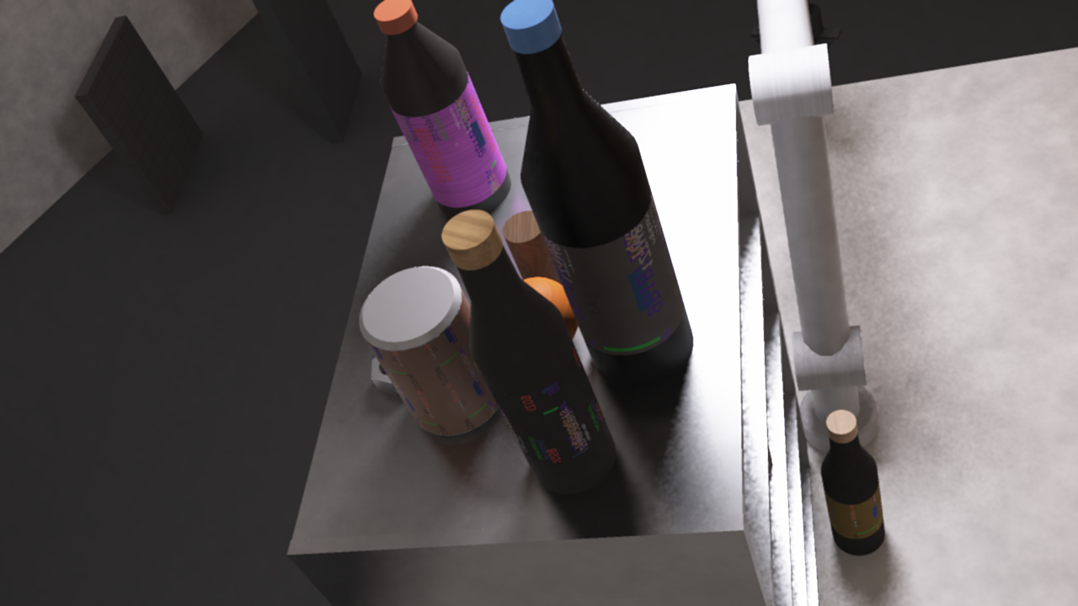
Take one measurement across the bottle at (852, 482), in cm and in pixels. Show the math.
Physical size ≈ 5.7 cm
Edge pixels: (824, 487), (878, 478)
Size in the image = √((878 - 824)² + (487 - 478)²) = 55 px
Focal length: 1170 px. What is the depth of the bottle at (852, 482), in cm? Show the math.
Depth = focal length · physical size / size in the image = 1170 · 5.7 / 55 = 121.3 cm
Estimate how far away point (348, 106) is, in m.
3.45
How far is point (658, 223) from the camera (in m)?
0.75
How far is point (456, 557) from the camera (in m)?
0.81
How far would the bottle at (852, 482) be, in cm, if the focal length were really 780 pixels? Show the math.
Depth = focal length · physical size / size in the image = 780 · 5.7 / 55 = 80.8 cm
